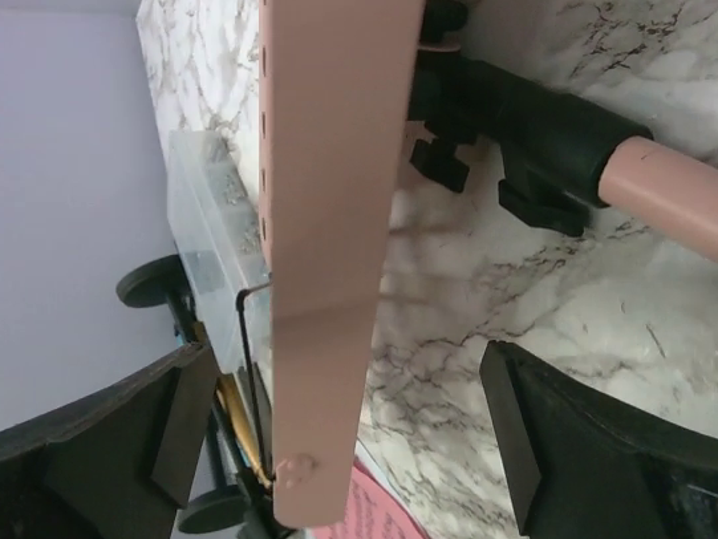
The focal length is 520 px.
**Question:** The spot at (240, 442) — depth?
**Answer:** 57.2 centimetres

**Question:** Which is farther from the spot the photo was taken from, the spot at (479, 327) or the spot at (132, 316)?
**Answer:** the spot at (132, 316)

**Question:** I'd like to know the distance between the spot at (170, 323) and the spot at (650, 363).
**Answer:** 76.4 centimetres

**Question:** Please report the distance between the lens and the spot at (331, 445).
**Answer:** 21.6 centimetres

